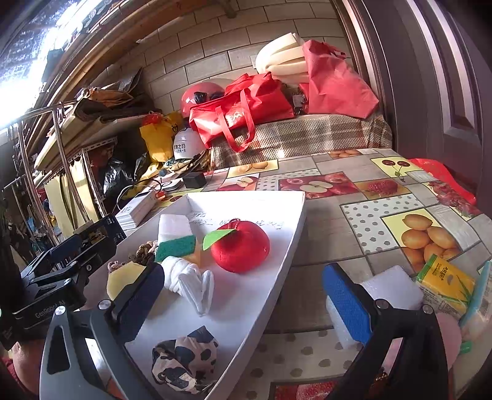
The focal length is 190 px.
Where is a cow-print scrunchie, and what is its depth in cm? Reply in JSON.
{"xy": [184, 360], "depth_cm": 9.4}
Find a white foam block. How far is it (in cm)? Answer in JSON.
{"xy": [387, 292], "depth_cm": 11.9}
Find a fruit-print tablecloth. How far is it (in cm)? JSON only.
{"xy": [363, 215], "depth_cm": 25.2}
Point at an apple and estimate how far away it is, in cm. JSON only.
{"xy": [241, 251], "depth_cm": 19.4}
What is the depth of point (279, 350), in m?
0.12
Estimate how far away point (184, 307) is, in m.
0.18
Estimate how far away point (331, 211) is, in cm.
28.5
